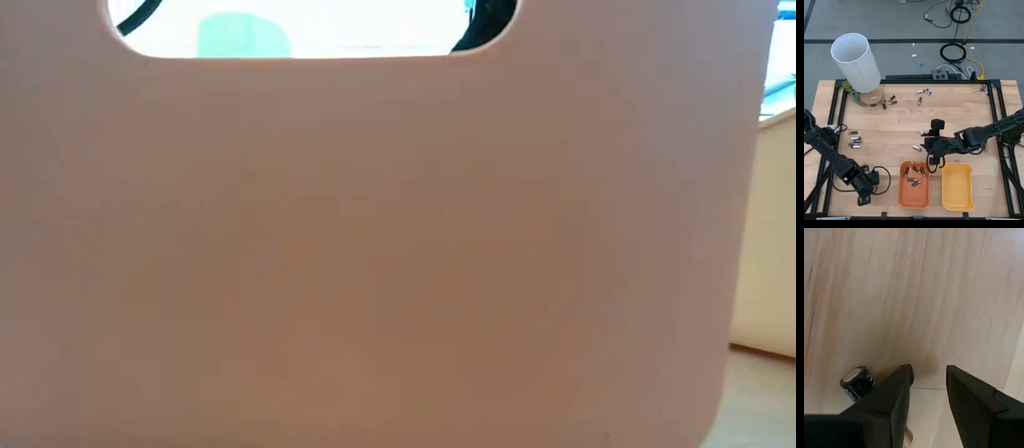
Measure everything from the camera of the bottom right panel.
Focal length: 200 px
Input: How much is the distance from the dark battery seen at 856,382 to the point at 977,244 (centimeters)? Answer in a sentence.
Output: Measured in 3D, the distance from the dark battery seen at 856,382 to the point at 977,244 is 9.4cm.
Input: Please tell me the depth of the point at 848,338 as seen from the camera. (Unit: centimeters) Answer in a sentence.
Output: The point at 848,338 appears at a camera distance of 9.4cm.
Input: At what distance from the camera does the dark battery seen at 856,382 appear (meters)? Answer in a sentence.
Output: The dark battery seen at 856,382 lies at roughly 0.093m from the camera.
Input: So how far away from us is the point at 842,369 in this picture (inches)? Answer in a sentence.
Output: From where the picture was taken, the point at 842,369 is about 3.8in away.
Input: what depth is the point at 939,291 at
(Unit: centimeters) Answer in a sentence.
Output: Measured from the camera, the point at 939,291 is 10.4cm away.
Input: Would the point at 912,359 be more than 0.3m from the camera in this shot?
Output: no
